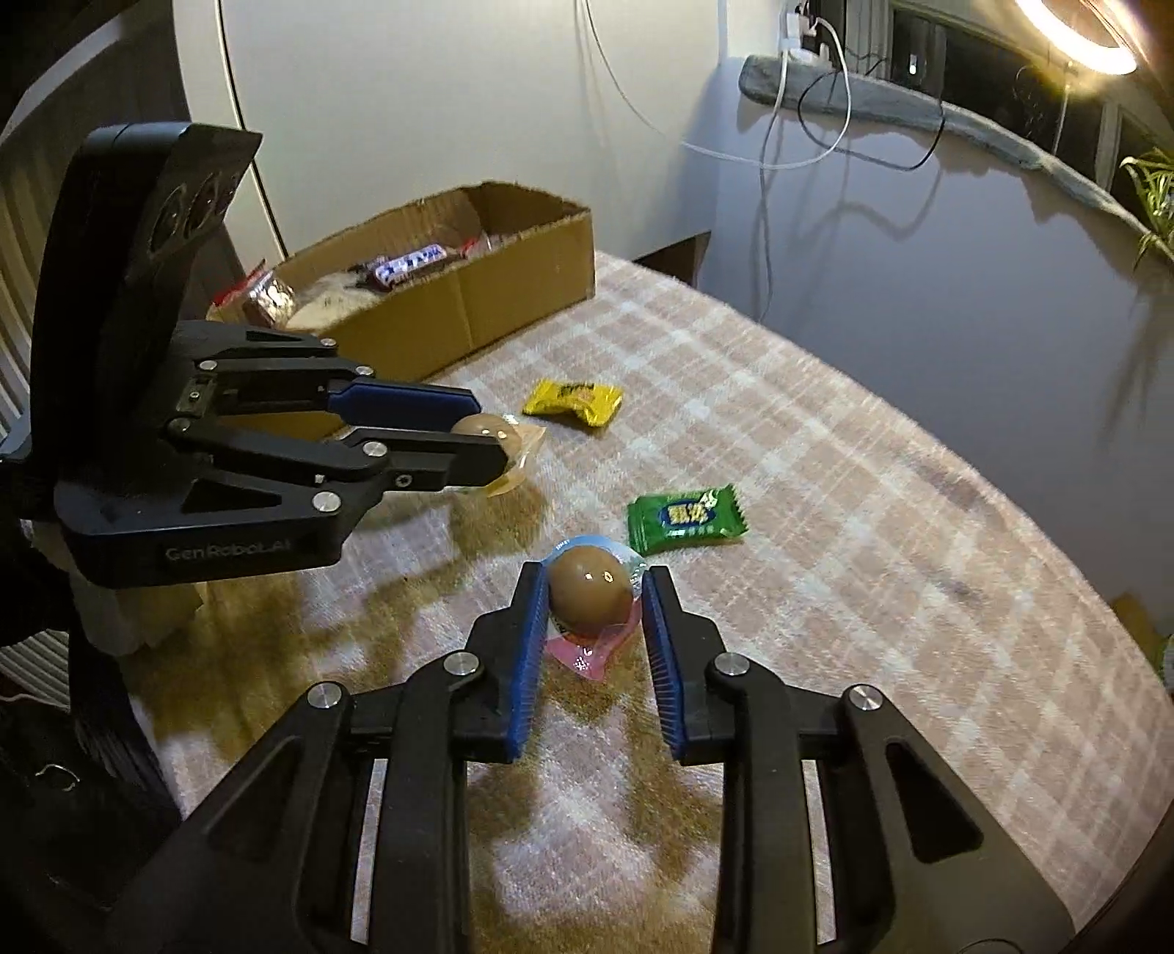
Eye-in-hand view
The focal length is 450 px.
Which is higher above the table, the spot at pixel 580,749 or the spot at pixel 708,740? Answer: spot at pixel 708,740
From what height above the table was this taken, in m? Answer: 0.157
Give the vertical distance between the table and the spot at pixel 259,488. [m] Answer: 0.091
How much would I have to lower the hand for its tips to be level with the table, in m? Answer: 0.034
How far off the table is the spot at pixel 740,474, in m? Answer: 0.000
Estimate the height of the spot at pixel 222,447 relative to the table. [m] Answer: 0.097
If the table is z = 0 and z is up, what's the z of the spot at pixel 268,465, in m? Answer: 0.087
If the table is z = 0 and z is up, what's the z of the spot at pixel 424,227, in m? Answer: 0.037
